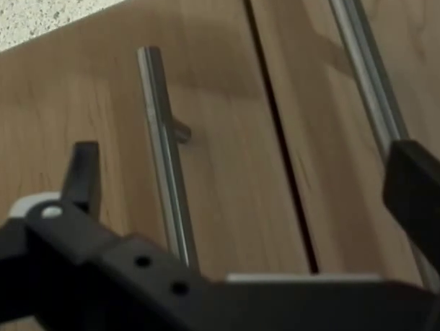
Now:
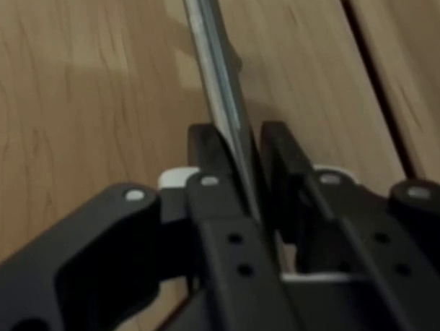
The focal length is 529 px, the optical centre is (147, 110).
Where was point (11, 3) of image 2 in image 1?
[21, 67]
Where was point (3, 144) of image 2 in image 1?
[16, 183]
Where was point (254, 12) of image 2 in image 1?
[202, 91]
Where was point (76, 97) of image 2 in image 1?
[70, 149]
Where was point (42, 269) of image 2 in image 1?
on the gripper
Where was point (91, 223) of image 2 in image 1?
on the gripper
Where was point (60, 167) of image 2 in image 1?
hidden
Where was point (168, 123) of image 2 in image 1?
[136, 175]
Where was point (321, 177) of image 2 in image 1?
on the gripper
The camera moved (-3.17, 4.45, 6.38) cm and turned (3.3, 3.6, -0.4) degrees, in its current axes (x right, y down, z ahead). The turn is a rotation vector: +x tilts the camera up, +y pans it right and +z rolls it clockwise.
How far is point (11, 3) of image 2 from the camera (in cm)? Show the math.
In image 1: (21, 67)
Lens distortion: small
Corrected for the turn = (21, 67) rotated by (-3.3, -3.6, 0.4) degrees = (-14, 96)
Disparity in y = 96 - 3 = 93 px
Pixels from centre = 96 - 110 = -14 px
Depth = (focal length · move down - pixels from centre · move ahead) / disparity = (529 · 4.45 - (-14) · 6.38) / 93 = (2354.05 - (-89.32)) / 93 = 2443.37 / 93 = 26.3 cm
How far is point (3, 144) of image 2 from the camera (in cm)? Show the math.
In image 1: (16, 183)
Lens distortion: small
Corrected for the turn = (16, 183) rotated by (-3.3, -3.6, 0.4) degrees = (-22, 215)
Disparity in y = 215 - 144 = 71 px
Pixels from centre = 215 - 110 = 105 px
Depth = (focal length · move down - pixels from centre · move ahead) / disparity = (529 · 4.45 - 105 · 6.38) / 71 = (2354.05 - 669.9) / 71 = 1684.15 / 71 = 23.7 cm
